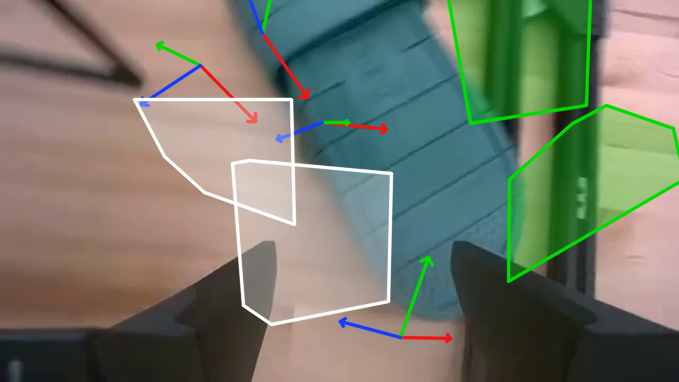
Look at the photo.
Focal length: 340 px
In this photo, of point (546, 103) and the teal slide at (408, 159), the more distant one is point (546, 103).
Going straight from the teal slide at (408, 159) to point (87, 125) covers 8.8 inches.
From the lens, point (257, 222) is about 9.3 inches away.
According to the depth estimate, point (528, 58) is 10.2 inches from the camera.
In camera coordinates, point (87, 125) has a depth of 9.4 inches.
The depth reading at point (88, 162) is 9.3 inches.
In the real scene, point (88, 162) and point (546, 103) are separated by 13.1 inches, point to point.
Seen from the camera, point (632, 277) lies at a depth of 9.6 inches.
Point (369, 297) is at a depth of 9.2 inches.
